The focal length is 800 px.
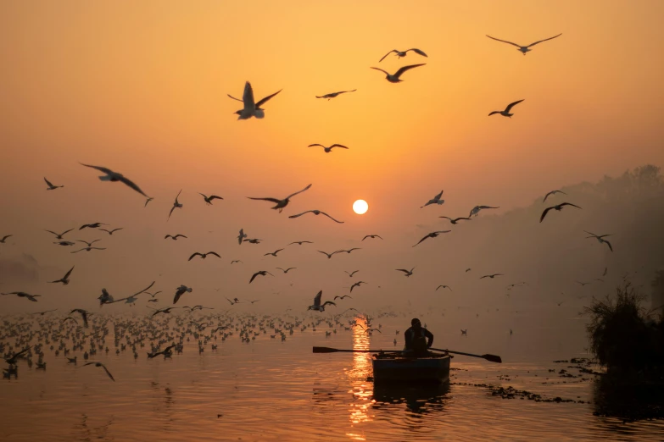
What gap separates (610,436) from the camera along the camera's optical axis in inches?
1118

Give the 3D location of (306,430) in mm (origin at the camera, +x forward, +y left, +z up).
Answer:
(30391, 972, -8018)

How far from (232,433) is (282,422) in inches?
112

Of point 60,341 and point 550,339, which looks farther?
point 550,339

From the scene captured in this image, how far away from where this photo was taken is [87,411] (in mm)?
34188

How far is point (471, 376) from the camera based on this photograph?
46.7m

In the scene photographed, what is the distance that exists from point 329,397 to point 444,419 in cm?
768

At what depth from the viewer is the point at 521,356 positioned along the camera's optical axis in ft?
196

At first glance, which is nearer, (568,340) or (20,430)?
(20,430)

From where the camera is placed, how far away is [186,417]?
32875mm

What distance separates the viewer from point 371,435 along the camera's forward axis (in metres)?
29.3

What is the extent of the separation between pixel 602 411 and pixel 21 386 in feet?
93.7

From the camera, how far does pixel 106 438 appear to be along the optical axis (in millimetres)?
28938

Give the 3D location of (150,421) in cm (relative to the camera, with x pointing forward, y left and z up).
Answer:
(3212, 733, -810)

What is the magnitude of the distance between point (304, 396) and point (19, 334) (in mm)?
47943

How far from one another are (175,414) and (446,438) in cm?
1179

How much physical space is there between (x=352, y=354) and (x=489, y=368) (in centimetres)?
1365

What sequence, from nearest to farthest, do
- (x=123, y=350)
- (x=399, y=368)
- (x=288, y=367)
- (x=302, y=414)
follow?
(x=302, y=414) < (x=399, y=368) < (x=288, y=367) < (x=123, y=350)

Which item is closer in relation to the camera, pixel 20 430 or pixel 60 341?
pixel 20 430

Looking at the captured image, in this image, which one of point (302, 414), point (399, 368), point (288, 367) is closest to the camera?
point (302, 414)

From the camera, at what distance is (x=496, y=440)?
2803cm

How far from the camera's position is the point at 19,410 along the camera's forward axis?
1358 inches

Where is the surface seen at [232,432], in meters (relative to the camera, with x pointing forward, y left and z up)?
(29.70, 3.70, -7.90)
